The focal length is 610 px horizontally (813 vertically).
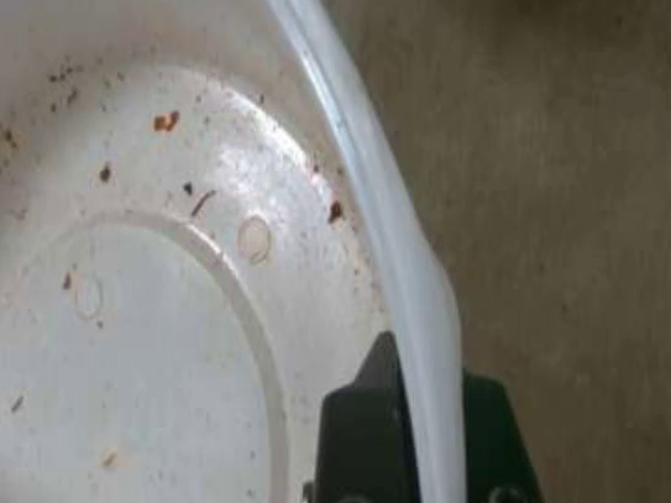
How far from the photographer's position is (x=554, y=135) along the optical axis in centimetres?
72.9

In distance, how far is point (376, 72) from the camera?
0.826 m

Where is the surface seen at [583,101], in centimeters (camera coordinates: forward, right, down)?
(71.2, 29.2, -12.9)

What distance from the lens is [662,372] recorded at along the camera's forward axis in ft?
2.199

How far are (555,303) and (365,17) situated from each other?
0.378 meters

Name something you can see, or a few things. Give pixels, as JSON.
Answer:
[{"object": "white container", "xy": [72, 342]}]

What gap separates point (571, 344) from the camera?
0.720 metres

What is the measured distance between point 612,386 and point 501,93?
29.7 centimetres

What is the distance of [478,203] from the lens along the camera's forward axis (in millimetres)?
773

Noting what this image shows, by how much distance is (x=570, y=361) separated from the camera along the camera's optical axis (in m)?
0.719

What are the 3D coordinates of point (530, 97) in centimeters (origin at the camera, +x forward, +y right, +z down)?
(74.1, 23.8, -13.8)

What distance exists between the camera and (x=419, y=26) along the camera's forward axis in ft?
2.632

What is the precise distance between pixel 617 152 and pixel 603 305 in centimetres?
13.4

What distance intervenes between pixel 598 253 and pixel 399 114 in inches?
11.26

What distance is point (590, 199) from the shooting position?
0.710 metres
